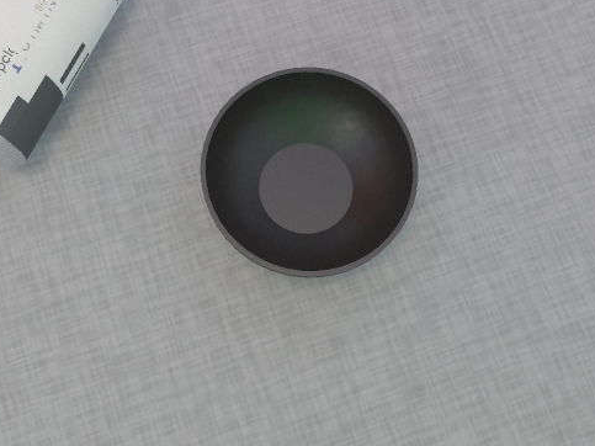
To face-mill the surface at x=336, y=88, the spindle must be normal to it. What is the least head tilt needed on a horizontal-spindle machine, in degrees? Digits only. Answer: 18
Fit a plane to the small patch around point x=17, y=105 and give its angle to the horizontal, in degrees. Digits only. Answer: 55
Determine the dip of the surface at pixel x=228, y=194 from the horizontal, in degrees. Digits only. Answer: 47
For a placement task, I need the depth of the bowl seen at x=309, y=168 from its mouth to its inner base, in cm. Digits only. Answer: 3.4
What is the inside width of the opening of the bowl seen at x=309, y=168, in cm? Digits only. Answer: 9.6
